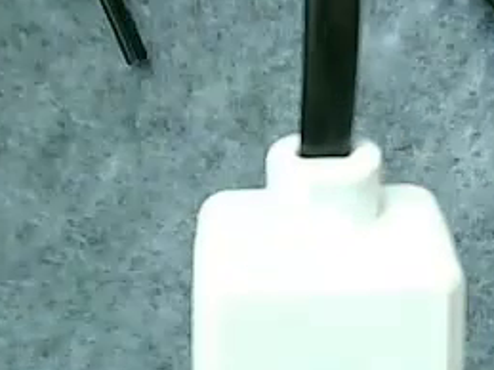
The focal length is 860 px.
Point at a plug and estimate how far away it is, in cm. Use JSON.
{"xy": [327, 267], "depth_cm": 10.4}
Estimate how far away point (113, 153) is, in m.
0.164
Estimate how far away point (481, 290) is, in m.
0.161
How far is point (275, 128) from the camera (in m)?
0.160
